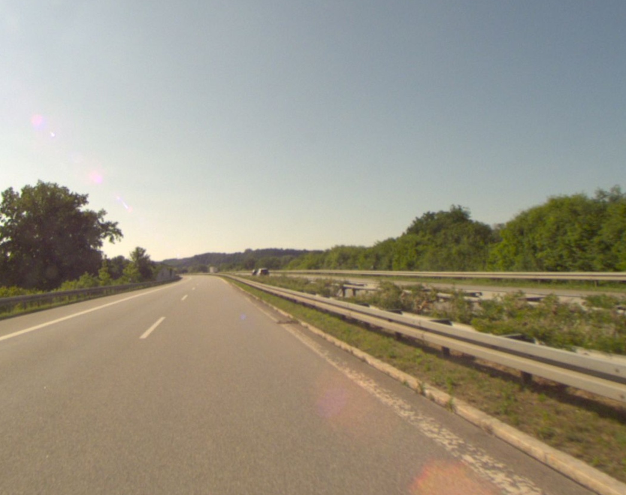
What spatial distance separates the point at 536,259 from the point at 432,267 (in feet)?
46.5

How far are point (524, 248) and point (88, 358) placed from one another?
30.6 metres

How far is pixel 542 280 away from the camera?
96.9 feet

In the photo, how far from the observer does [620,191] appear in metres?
32.1

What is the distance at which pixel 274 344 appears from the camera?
11810 mm

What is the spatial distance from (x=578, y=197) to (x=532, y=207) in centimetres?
486

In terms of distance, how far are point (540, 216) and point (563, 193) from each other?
74.4 inches

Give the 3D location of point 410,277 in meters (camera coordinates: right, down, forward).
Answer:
(7.07, 2.47, 45.95)

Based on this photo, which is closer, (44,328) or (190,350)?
(190,350)

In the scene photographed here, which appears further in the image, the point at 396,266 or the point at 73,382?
the point at 396,266

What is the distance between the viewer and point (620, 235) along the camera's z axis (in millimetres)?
28146

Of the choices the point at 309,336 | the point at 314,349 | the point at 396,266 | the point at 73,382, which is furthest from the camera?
the point at 396,266

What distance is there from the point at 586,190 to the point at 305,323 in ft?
80.9

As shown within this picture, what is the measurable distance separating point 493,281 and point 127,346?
2515cm

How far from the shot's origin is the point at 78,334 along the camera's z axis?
45.9ft

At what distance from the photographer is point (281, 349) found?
1113 centimetres

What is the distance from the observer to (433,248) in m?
49.0

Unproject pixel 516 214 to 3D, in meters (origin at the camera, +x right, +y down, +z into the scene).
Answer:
(11.77, -1.90, 36.92)

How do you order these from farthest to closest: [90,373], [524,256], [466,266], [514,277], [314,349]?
[466,266], [524,256], [514,277], [314,349], [90,373]

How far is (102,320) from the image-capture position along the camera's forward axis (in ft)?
59.5

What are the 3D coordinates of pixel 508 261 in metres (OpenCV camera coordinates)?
(11.50, 1.01, 37.26)

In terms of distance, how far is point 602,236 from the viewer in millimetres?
29710

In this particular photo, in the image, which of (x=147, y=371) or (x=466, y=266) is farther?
(x=466, y=266)
